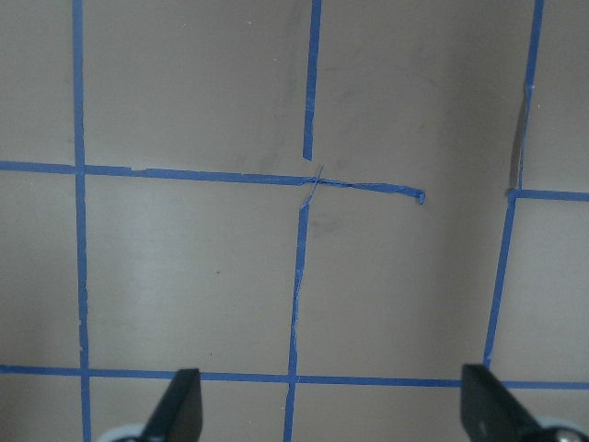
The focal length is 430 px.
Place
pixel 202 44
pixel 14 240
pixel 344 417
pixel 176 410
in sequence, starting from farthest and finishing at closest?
pixel 344 417 → pixel 14 240 → pixel 202 44 → pixel 176 410

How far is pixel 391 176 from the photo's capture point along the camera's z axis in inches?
18.82

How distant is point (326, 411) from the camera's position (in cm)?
52.8

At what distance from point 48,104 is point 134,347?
11.23 inches

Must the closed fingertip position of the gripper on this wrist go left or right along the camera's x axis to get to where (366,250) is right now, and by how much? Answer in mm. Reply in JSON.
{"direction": "right", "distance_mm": 70}

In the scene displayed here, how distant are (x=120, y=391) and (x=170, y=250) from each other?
0.612 feet

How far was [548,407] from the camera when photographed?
541mm

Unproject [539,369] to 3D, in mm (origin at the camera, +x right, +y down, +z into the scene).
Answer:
(304, 183, 531)

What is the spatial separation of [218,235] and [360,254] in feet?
0.536

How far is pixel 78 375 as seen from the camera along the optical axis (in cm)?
50.5

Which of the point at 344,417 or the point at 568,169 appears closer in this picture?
the point at 568,169

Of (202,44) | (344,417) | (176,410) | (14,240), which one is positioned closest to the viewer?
(176,410)

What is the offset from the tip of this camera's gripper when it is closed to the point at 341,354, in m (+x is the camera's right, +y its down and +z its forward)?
(0.043, 0.102, 0.355)

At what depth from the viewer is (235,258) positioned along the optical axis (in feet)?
1.599

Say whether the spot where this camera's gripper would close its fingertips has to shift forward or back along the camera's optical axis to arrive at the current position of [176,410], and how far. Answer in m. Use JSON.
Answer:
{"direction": "back", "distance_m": 0.042}

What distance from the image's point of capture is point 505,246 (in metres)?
0.499

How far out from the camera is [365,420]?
533 millimetres

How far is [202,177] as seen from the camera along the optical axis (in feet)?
1.538

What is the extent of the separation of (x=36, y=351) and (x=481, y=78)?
0.591 metres

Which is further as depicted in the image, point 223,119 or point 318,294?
point 318,294

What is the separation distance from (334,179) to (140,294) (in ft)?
0.844

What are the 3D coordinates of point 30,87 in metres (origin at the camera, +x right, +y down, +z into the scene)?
(-0.276, -0.141, 0.444)

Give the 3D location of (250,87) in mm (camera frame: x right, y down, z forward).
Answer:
(-48, -143, 454)

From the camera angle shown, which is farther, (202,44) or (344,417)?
(344,417)

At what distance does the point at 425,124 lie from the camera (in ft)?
1.538

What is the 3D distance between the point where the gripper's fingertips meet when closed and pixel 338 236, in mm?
332

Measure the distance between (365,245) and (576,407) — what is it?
353 mm
